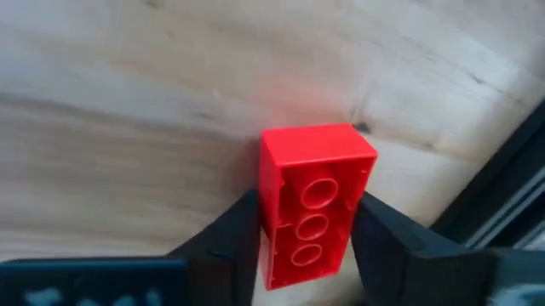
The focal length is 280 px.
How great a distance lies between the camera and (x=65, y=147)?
7.8cm

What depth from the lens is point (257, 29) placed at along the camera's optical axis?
0.247 feet

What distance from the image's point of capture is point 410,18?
3.42 inches

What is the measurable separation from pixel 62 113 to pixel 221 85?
4.3 cm

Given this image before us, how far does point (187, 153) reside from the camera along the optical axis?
91 millimetres

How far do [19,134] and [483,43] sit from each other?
5.96 inches

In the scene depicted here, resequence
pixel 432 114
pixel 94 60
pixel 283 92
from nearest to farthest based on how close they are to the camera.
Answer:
1. pixel 94 60
2. pixel 283 92
3. pixel 432 114

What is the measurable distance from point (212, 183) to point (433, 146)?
9.9 cm

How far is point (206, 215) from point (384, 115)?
80 millimetres

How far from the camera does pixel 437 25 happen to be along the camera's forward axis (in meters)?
0.091

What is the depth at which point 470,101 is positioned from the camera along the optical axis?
0.380ft

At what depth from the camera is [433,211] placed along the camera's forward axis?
158 mm

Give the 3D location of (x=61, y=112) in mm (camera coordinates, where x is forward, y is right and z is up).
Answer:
(72, -57, 11)

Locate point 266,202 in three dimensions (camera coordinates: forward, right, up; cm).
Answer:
(9.1, -0.4, -1.6)

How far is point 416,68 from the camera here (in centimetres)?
9.8

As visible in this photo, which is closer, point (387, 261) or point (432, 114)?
point (387, 261)

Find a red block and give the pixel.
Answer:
[317,200]
